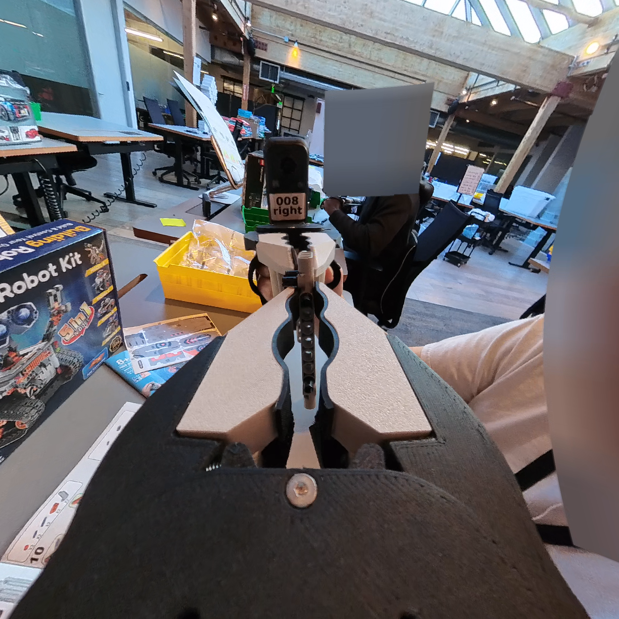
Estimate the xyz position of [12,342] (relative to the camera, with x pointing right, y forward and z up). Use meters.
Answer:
(-0.320, 0.279, -0.035)

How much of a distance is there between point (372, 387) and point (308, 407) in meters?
0.085

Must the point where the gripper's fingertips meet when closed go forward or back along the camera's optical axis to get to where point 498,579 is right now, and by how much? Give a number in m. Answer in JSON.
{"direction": "back", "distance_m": 0.113}

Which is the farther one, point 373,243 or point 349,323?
point 373,243

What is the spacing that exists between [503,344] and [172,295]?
653 mm

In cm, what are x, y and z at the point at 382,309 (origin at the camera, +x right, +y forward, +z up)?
(39.2, 139.9, -0.1)

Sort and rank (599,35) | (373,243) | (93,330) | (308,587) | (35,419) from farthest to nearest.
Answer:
(599,35)
(373,243)
(93,330)
(35,419)
(308,587)

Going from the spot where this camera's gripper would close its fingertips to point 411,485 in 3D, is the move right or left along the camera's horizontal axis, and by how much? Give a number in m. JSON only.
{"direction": "right", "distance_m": 0.021}

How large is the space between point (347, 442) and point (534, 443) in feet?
1.161

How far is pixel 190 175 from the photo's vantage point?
4577mm

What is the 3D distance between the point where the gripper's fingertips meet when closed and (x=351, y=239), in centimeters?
108.9

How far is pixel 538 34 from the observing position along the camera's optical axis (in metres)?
4.751

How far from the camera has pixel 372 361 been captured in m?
0.084

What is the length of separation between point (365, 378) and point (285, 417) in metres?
0.027

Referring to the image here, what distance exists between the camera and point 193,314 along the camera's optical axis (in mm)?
604

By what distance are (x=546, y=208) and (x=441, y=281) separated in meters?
3.768

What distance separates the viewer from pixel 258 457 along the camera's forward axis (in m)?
0.365

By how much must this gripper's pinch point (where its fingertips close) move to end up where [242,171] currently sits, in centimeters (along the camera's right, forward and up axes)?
(-35.2, 122.2, 71.5)

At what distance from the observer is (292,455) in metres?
0.392

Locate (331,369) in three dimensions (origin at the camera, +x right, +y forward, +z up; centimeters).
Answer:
(0.7, 8.1, -1.9)

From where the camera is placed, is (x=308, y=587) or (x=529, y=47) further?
(x=529, y=47)

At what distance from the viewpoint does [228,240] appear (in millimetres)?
710

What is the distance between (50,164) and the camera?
1.653m

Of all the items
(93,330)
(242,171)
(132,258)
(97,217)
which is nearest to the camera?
(93,330)

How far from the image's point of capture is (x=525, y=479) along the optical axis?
29.1cm

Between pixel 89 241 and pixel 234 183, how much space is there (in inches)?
40.15

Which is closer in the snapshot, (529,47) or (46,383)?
(46,383)
